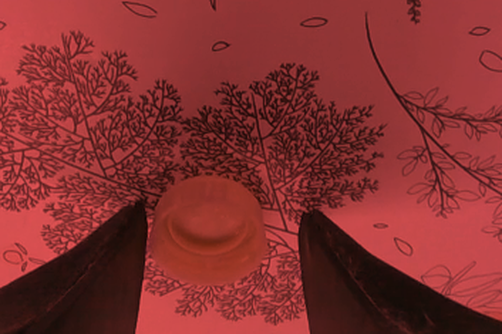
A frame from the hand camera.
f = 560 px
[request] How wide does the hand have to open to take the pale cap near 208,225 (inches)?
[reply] About 1.2 inches
